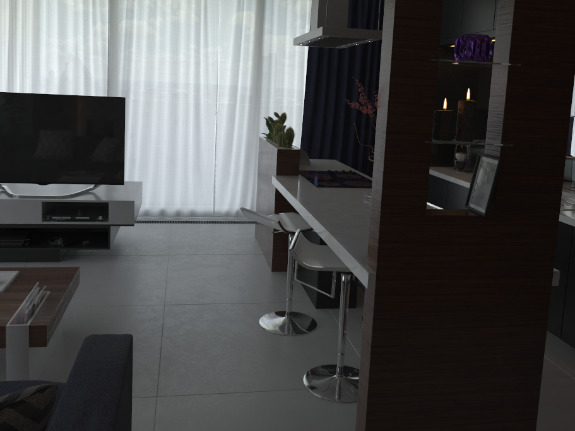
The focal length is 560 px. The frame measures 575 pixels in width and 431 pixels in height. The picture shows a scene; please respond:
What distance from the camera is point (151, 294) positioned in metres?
3.83

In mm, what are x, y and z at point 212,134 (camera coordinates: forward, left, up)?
(5811, 791, 849)

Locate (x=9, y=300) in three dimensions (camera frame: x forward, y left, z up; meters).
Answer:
(2.73, 1.34, -0.41)

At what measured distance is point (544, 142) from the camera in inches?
82.4

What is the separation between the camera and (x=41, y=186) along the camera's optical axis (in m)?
4.68

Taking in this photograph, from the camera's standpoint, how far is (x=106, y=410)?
161cm

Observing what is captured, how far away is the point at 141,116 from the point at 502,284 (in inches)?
173

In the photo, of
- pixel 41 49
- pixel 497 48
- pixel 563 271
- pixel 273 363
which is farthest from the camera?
pixel 41 49

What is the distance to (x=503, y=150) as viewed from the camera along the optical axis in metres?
2.07

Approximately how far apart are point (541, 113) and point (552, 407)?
146 centimetres

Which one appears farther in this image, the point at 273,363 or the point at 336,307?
the point at 336,307

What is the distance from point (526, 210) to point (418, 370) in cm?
74

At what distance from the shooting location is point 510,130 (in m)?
2.06

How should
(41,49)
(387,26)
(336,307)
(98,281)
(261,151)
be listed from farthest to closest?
(41,49) > (261,151) > (98,281) > (336,307) > (387,26)

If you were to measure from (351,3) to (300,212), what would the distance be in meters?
3.35

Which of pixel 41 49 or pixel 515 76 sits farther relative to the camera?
pixel 41 49

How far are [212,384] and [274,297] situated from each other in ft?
3.90

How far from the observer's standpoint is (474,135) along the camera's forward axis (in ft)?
17.2

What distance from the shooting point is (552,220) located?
7.13 ft

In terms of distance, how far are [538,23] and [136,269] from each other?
10.8 ft

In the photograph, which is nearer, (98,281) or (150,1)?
(98,281)

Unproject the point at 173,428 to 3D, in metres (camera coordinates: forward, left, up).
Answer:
(2.41, 0.47, -0.88)

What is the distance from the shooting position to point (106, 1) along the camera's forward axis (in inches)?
210
